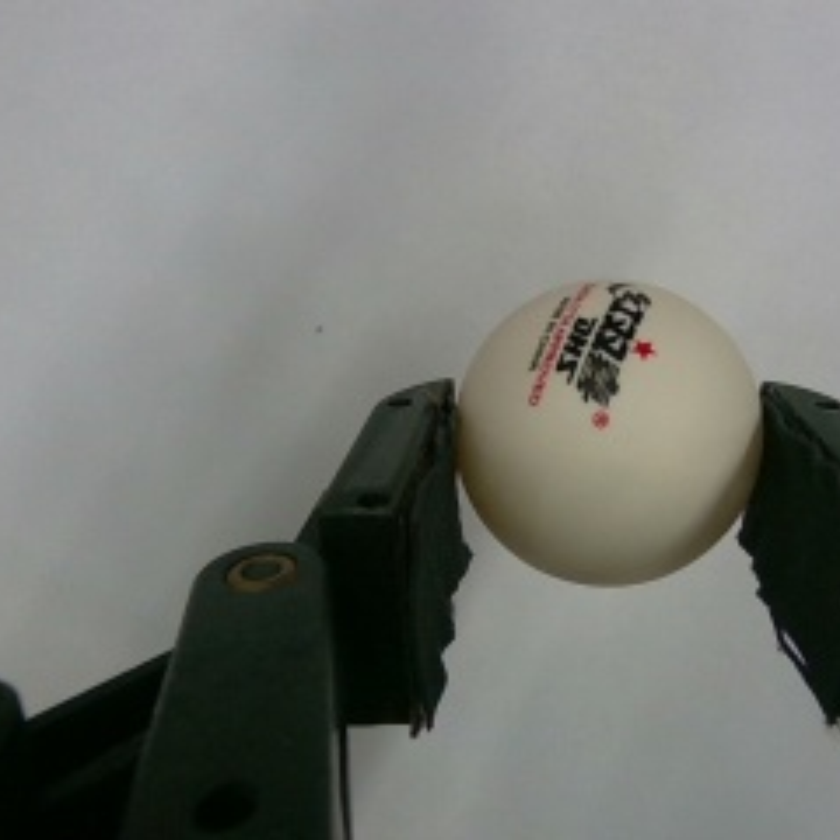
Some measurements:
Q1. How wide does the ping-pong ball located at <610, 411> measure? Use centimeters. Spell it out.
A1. Four centimetres

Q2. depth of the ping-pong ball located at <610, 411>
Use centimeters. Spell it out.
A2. Nine centimetres

